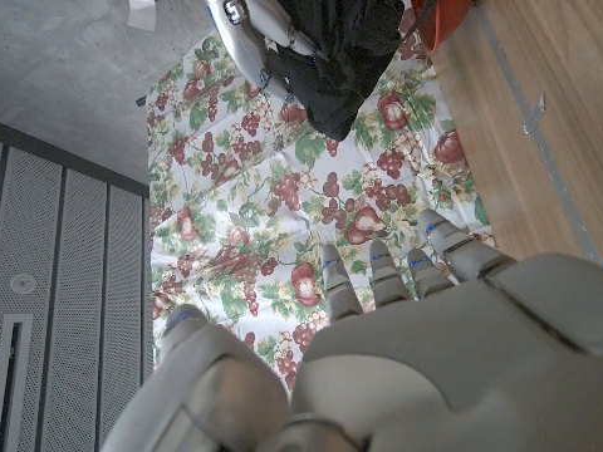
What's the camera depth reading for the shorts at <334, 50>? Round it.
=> Roughly 0.36 m
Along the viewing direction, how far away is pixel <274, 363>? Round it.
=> Roughly 0.62 m
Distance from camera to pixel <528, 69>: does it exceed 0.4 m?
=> Nope
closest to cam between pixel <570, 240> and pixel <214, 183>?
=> Pixel <570, 240>
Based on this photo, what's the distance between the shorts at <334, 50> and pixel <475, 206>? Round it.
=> Roughly 0.38 m
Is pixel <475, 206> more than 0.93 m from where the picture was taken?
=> Nope
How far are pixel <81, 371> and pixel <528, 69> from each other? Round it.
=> Roughly 1.60 m
